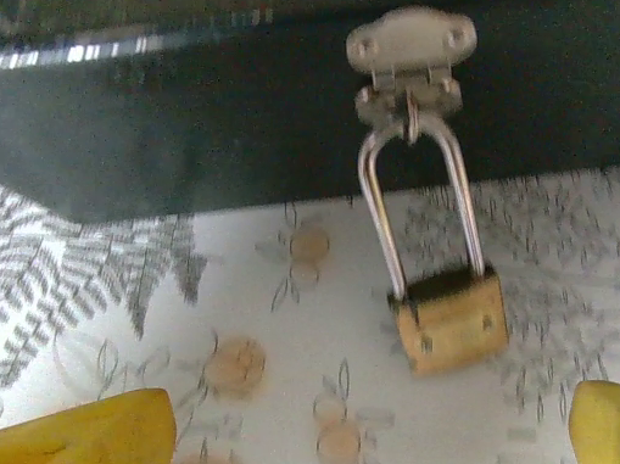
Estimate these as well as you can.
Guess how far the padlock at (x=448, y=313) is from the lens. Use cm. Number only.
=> 12.4
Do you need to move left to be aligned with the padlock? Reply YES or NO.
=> NO
